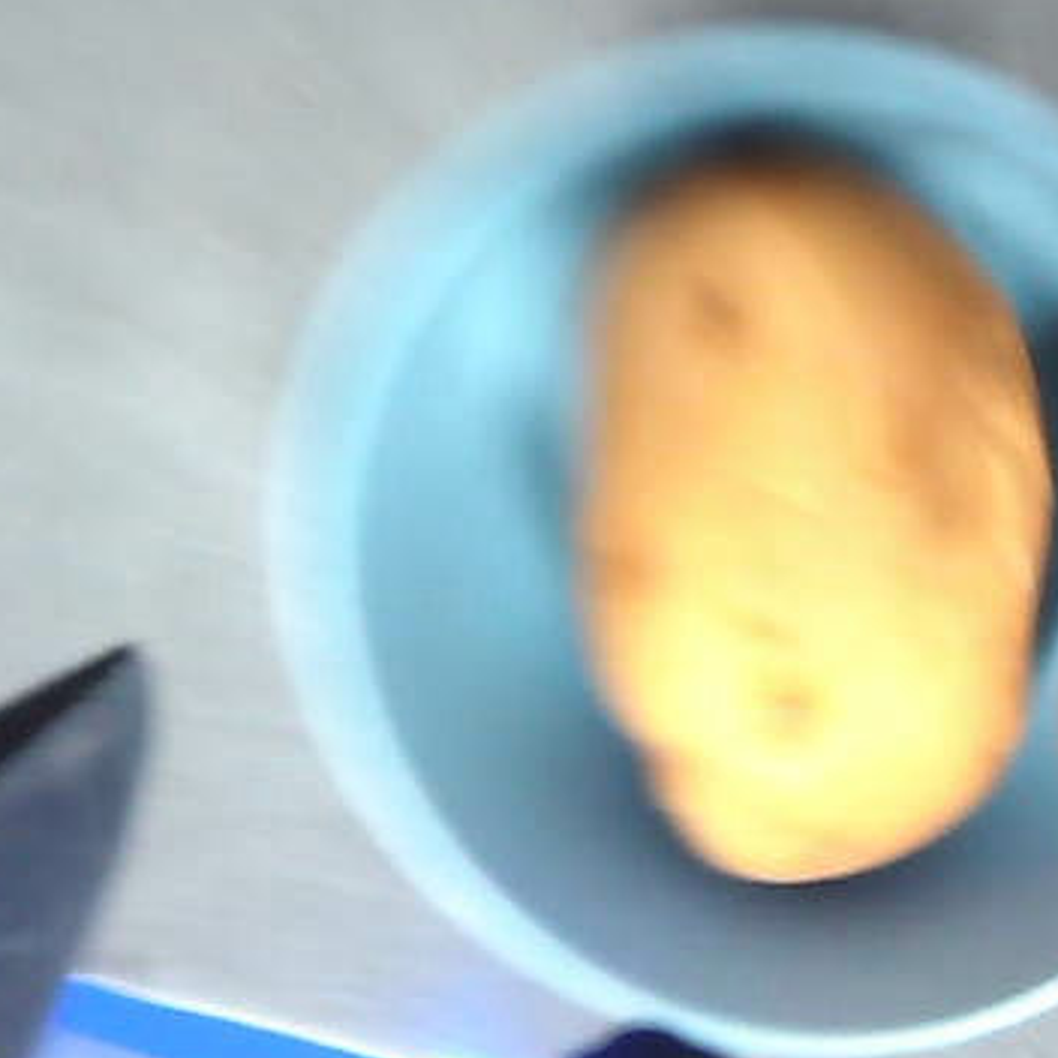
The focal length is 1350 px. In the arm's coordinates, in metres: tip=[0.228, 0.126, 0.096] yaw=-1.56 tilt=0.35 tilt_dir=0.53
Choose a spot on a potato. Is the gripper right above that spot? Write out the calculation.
Potato: pixel (819, 458)
Spot straight below the gripper: (673, 611)
Offset right in the picture ~ 0.017 m
Offset up in the picture ~ 0.020 m
Picture right, in the arm's axes = (cos(yaw), sin(yaw)) = (cos(-1.56), sin(-1.56)) = (0.011, -1.000)
Picture up, in the arm's axes = (-sin(yaw), cos(yaw)) = (1.000, 0.011)
Move = offset right * picture right + offset up * picture up = 0.017 * (0.011, -1.000) + 0.020 * (1.000, 0.011) = (0.020, -0.017) m
New position = tip + move = (0.228, 0.126) + (0.020, -0.017) = (0.248, 0.109) m
Distance to move = sqrt(0.020**2 + (-0.017)**2) = 0.026 m
Lined up (within 0.02 m)? 0.026 >= 0.02, so no
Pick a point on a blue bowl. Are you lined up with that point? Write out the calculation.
Blue bowl: pixel (431, 419)
Spot straight below the gripper: (673, 611)
Offset right in the picture ~ -0.038 m
Offset up in the picture ~ 0.020 m
Picture right, in the arm's axes = (cos(yaw), sin(yaw)) = (cos(-1.56), sin(-1.56)) = (0.011, -1.000)
Picture up, in the arm's axes = (-sin(yaw), cos(yaw)) = (1.000, 0.011)
Move = offset right * picture right + offset up * picture up = -0.038 * (0.011, -1.000) + 0.020 * (1.000, 0.011) = (0.020, 0.038) m
New position = tip + move = (0.228, 0.126) + (0.020, 0.038) = (0.248, 0.164) m
Distance to move = sqrt(0.020**2 + 0.038**2) = 0.043 m
Lined up (within 0.02 m)? 0.043 >= 0.02, so no
